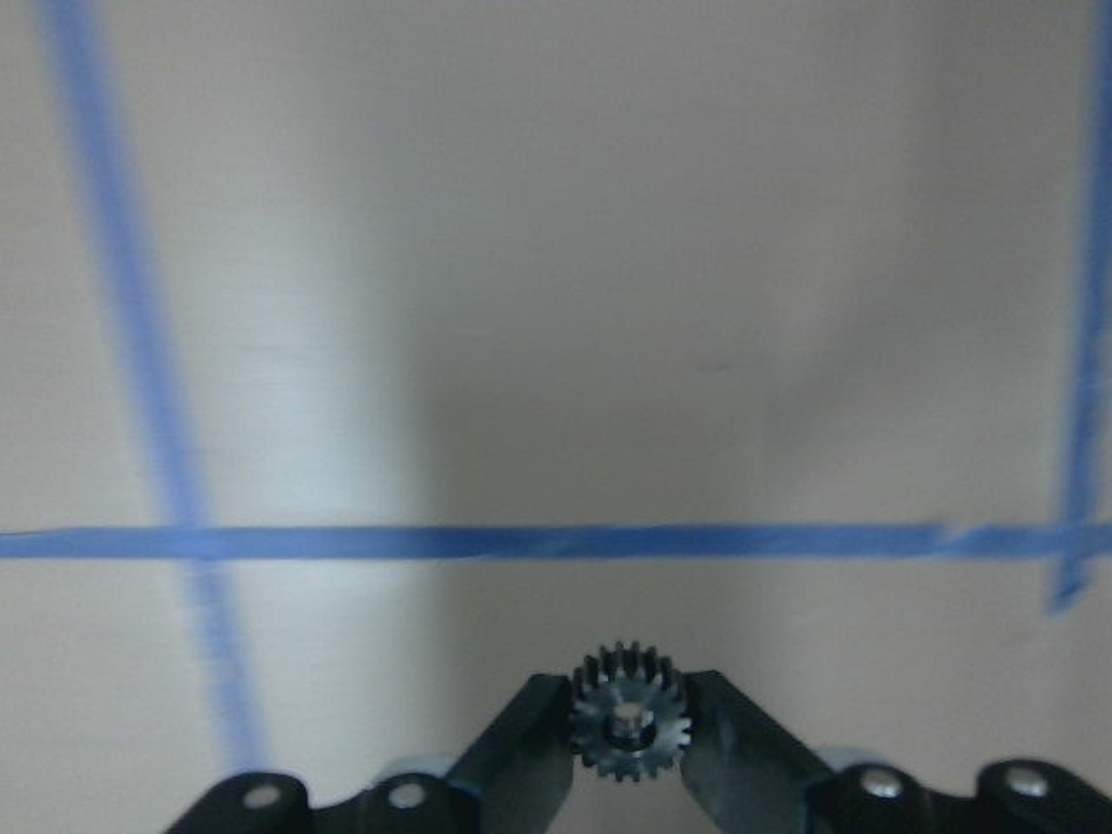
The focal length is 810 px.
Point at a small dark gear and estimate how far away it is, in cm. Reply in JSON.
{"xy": [631, 725], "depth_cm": 13.5}
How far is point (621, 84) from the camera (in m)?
0.192
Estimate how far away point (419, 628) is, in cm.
23.5
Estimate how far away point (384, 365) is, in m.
0.215
